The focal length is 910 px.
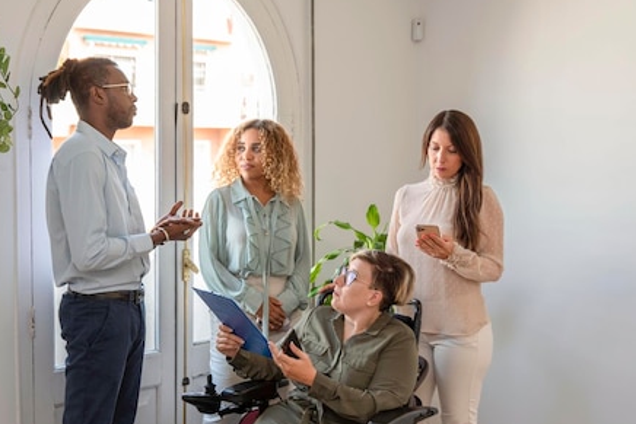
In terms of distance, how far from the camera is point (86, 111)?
287 centimetres

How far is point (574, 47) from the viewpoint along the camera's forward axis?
3930 millimetres

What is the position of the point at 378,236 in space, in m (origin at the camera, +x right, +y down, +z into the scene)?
(0.26, 0.11, 3.87)

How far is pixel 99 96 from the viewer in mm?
2874

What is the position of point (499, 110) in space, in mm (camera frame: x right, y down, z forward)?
(827, -465, 4215)

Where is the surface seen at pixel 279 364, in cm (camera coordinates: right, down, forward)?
(-12, 46, 272)

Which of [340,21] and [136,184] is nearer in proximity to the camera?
[136,184]

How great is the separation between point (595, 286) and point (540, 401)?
0.58m

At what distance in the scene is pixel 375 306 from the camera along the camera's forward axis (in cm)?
292

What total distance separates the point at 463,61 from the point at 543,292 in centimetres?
115

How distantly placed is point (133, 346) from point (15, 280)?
46 centimetres

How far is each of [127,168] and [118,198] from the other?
51 centimetres

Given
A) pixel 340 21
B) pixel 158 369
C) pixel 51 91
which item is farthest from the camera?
pixel 340 21

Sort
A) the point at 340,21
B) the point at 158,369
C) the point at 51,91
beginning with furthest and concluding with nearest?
the point at 340,21, the point at 158,369, the point at 51,91

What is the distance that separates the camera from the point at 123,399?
9.76 feet

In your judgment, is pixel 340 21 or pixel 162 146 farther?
pixel 340 21

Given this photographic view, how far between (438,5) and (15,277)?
2.47 m

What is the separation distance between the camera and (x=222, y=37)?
3676 mm

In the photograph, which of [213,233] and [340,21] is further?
[340,21]

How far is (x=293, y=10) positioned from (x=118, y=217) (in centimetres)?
150

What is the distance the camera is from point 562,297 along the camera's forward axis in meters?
3.96

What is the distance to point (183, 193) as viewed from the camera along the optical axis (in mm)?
3476

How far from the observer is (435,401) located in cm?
438
